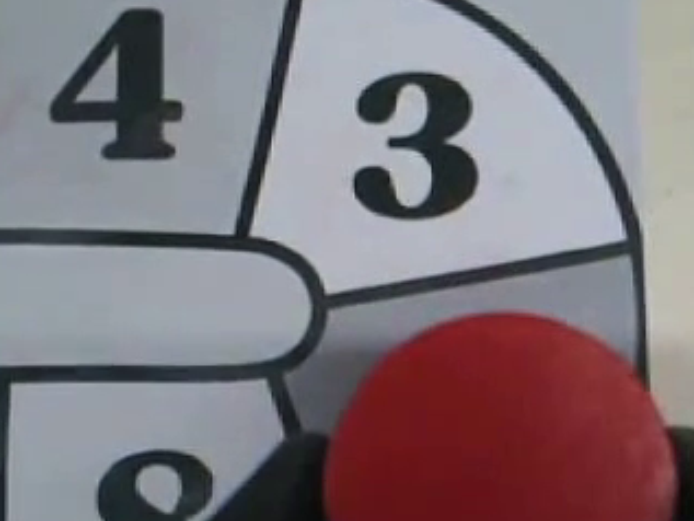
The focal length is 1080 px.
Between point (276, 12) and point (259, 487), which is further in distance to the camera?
point (276, 12)

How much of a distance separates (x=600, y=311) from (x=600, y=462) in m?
0.057

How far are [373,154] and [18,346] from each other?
2.31 inches

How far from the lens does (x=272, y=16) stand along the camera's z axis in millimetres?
165

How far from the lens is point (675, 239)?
15.4 centimetres

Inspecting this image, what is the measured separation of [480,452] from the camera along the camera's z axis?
10.0 cm

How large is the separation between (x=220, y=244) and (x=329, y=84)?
0.029 metres

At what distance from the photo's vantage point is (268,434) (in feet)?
0.514

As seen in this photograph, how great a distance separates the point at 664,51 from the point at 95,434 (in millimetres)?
101

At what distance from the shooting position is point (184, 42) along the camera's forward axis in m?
0.167

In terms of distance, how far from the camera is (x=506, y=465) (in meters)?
0.099

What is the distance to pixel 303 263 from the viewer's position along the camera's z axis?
15.9 cm

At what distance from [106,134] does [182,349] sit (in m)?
0.034

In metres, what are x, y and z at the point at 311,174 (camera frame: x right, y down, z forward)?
(-0.005, -0.013, 0.161)

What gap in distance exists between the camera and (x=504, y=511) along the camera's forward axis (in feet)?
0.321

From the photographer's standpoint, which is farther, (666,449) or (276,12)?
(276,12)

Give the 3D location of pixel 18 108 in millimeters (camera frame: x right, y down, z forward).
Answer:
(-49, -23, 168)

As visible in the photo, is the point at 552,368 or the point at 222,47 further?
the point at 222,47

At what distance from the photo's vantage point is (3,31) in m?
0.171

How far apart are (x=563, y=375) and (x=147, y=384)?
0.251 feet

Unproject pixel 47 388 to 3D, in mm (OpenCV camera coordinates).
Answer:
(-43, 19, 162)
